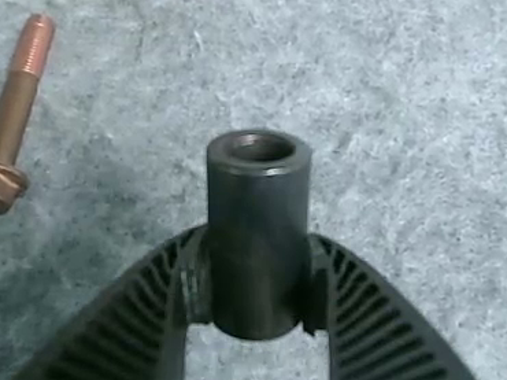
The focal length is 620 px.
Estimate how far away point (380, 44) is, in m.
0.235
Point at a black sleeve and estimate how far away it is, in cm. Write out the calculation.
Position in the image: (256, 210)
Edges: (259, 129), (259, 339)
Size in the image = 339 − 129 = 210 px
Actual size ≈ 4.1 cm
Distance = focal length × actual size ÷ size in the image = 620 × 4.1 ÷ 210 = 12.1 cm
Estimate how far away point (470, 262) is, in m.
0.191
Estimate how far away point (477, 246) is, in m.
0.194
